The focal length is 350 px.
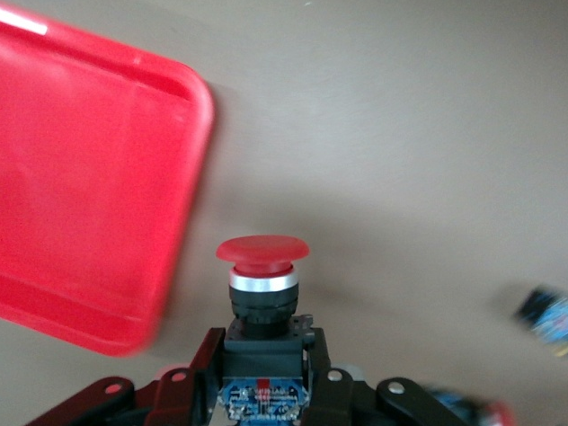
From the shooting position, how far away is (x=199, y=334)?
1.095ft

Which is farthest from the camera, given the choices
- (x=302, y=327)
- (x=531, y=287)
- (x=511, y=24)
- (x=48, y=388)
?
(x=48, y=388)

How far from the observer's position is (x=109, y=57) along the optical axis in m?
0.280

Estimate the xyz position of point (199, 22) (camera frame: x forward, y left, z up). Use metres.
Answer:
(0.292, 0.071, 0.160)

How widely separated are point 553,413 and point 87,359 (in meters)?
0.446

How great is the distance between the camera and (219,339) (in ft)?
0.486

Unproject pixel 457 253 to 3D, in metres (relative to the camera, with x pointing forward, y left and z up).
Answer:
(0.298, -0.151, -0.035)

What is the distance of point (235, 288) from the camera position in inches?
5.64

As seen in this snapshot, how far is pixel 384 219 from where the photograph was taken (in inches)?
11.84

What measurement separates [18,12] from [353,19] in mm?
269

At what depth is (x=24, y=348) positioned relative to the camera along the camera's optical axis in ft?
1.170

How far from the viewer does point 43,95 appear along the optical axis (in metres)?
0.314

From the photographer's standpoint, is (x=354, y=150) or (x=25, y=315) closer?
(x=354, y=150)

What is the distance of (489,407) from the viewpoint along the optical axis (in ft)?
0.997

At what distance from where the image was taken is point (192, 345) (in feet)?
1.103

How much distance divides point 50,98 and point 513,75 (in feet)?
1.296

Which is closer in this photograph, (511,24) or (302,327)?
(302,327)

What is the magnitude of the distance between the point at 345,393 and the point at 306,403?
0.040m

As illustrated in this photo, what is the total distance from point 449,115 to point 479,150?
38 millimetres

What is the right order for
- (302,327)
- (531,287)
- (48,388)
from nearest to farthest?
(302,327) → (531,287) → (48,388)

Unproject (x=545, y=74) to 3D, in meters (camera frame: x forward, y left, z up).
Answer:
(0.271, -0.206, 0.109)

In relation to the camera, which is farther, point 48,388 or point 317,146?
point 48,388

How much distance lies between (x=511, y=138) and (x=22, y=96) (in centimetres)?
42.7
